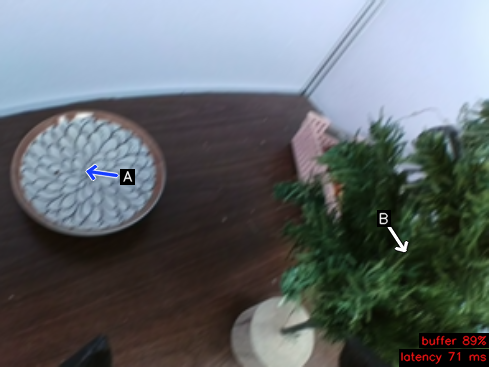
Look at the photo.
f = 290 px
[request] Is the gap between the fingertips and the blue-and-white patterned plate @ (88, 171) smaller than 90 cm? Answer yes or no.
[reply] Yes
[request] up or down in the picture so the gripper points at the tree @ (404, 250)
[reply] Up
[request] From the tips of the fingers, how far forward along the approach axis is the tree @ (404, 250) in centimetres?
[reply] 4.3 cm
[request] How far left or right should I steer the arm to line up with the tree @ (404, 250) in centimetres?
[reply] 9.0 cm right
